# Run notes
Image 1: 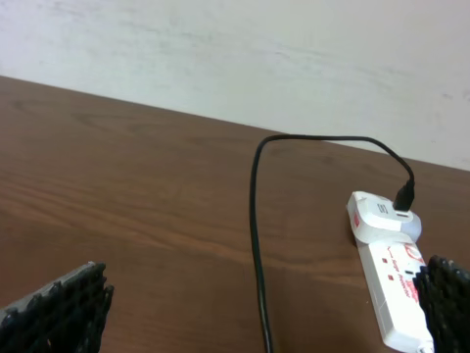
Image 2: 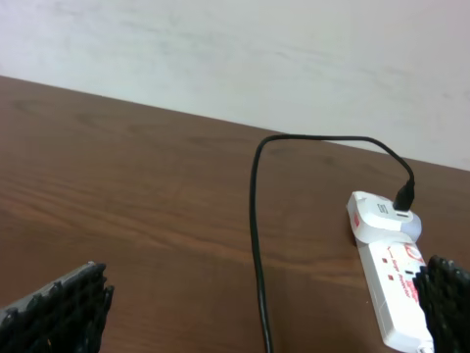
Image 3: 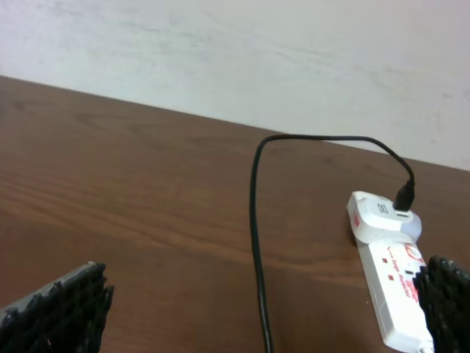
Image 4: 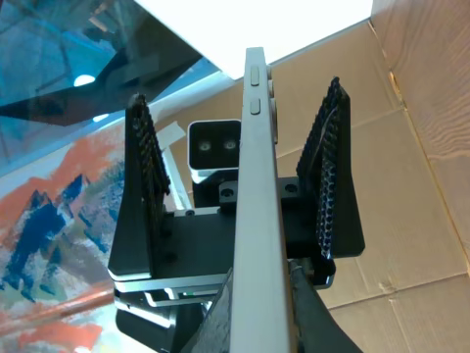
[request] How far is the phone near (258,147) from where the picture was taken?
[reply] The depth of the phone near (258,147) is 10.7 centimeters.
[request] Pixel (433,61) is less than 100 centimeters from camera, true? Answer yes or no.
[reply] yes
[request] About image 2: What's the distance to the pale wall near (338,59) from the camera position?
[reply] The camera sees the pale wall near (338,59) at a depth of 53.8 centimeters.
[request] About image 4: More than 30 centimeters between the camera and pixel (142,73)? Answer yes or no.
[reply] yes
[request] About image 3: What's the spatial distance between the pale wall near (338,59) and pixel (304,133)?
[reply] The distance separating the pale wall near (338,59) and pixel (304,133) is roughly 14.7 centimeters.
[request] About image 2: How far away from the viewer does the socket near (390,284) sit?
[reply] The z-distance from the camera to the socket near (390,284) is 28.9 centimeters.
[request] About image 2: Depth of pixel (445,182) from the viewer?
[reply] The photo places pixel (445,182) at a depth of 52.0 centimeters.
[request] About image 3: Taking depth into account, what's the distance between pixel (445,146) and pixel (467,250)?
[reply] Pixel (467,250) lies at a distance from pixel (445,146) of about 28.3 centimeters.
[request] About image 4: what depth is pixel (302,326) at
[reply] Pixel (302,326) lies at roughly 6.3 centimeters from the camera.
